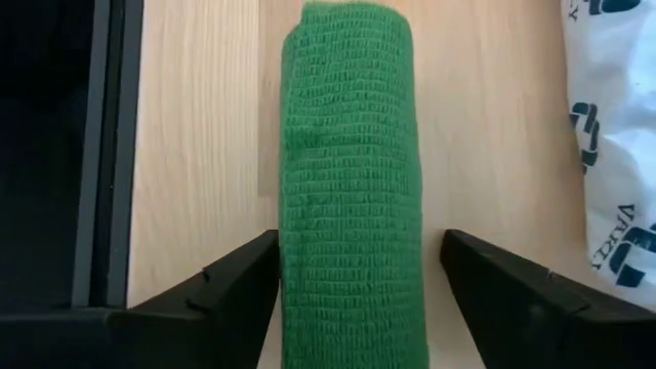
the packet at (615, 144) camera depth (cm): 8.1
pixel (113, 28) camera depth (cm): 10.7
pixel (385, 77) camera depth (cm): 8.1
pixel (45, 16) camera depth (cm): 10.9
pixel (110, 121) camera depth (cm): 10.4
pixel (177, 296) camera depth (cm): 6.4
